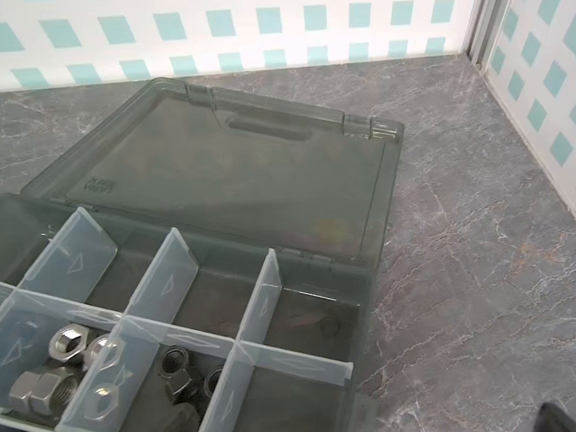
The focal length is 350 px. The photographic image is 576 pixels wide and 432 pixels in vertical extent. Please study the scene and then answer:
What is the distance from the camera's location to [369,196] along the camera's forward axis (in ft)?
1.131

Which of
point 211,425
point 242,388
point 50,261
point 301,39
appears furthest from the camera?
point 301,39

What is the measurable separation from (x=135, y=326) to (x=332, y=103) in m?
0.307

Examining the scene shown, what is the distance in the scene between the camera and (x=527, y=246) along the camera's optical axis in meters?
0.291

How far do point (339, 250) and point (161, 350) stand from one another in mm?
155

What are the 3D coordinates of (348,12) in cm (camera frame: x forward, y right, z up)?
(47.5, 8.4, 25.1)

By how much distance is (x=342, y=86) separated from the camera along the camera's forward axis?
45.6 centimetres

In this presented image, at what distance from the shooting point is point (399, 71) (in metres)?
0.465

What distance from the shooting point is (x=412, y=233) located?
31.6cm

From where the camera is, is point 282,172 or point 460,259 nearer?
point 460,259

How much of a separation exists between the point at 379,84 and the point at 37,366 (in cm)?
42.3

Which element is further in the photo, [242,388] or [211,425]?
[242,388]

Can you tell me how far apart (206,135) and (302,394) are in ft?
0.908

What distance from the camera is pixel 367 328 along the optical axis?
10.26 inches

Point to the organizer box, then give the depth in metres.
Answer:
[363,304], 0.259 metres

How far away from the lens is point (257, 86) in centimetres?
46.9

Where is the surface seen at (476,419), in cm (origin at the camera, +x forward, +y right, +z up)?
(22.1, 13.3, -13.4)

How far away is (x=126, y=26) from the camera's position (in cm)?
49.1
